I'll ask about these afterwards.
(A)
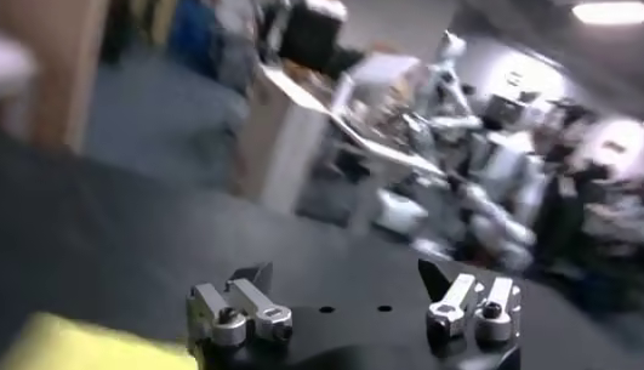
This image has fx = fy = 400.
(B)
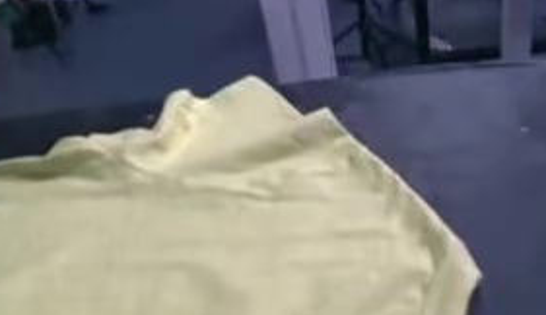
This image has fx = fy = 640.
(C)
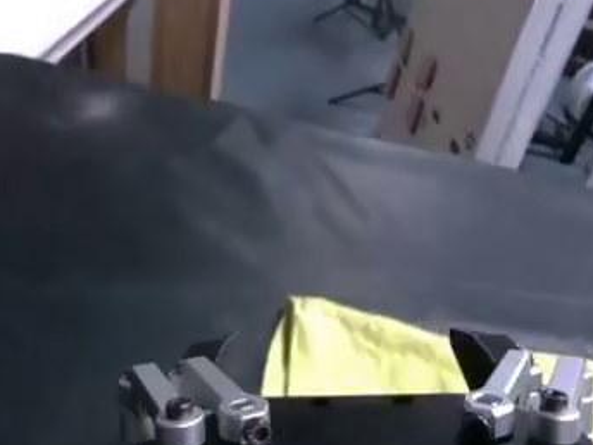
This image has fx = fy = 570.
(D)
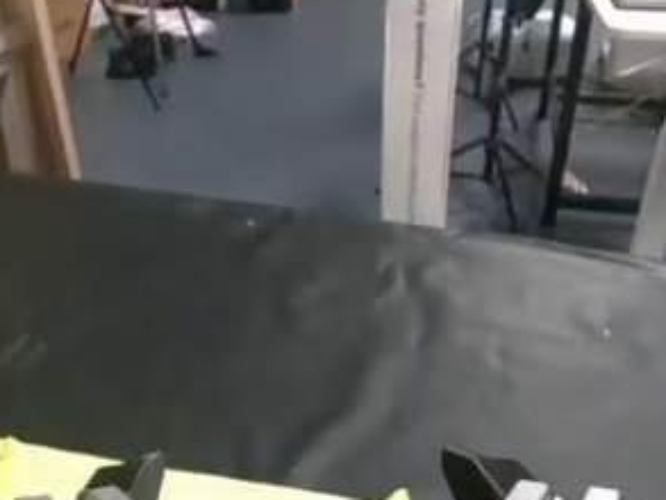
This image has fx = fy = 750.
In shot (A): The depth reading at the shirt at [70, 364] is 11.8 in.
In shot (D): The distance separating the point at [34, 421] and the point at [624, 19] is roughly 46.2 in.
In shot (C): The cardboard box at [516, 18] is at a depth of 40.9 in.
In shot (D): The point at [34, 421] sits 16.3 in from the camera.
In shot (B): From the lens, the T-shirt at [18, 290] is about 14.3 in away.
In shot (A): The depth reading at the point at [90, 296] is 14.5 in.
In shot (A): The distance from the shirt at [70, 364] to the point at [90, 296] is 3.1 in.
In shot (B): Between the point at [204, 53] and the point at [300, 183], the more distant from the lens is the point at [204, 53].
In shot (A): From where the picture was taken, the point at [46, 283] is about 14.4 in away.
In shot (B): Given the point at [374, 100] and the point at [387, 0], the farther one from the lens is the point at [387, 0].
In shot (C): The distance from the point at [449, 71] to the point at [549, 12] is 14.0 in.
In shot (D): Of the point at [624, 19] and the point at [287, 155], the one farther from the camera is the point at [287, 155].
